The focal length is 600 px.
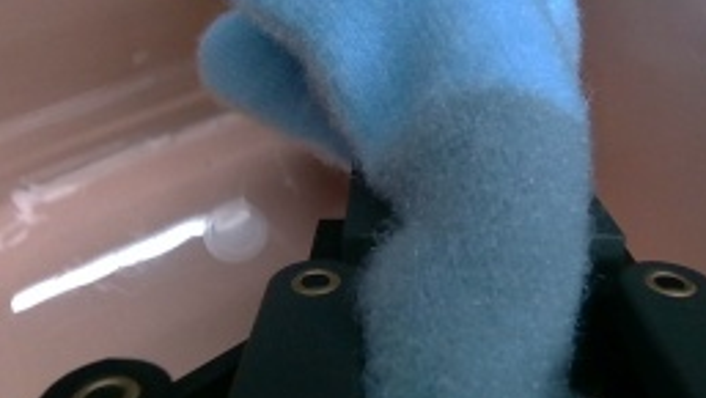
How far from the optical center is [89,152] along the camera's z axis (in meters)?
0.16

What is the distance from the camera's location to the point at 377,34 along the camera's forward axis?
3.43 inches

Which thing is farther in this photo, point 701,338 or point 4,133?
point 4,133

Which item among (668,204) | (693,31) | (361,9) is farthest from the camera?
(668,204)

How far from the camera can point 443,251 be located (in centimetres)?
7.2

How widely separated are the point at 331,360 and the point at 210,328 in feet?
0.32

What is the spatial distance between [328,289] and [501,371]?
0.02 m

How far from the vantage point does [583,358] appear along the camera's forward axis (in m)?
0.08

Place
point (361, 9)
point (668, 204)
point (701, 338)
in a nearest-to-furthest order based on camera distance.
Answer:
point (701, 338)
point (361, 9)
point (668, 204)

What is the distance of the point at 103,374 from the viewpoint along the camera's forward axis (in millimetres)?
68

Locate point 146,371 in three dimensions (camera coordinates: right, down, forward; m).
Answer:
(-0.022, 0.019, 0.068)

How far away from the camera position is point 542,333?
69 millimetres

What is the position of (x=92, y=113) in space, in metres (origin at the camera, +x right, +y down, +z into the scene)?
(-0.068, -0.022, 0.160)

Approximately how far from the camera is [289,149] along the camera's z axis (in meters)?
0.17

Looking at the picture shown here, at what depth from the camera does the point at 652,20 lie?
0.389ft

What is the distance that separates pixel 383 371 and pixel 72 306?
0.373 ft

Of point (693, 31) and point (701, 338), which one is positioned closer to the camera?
point (701, 338)

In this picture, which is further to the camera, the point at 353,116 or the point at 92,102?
the point at 92,102

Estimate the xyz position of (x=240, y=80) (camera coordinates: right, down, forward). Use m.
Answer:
(-0.021, -0.022, 0.113)

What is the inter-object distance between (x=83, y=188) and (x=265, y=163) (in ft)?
0.15

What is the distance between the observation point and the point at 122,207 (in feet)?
0.53

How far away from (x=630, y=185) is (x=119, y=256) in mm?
132

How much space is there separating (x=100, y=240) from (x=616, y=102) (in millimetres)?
135
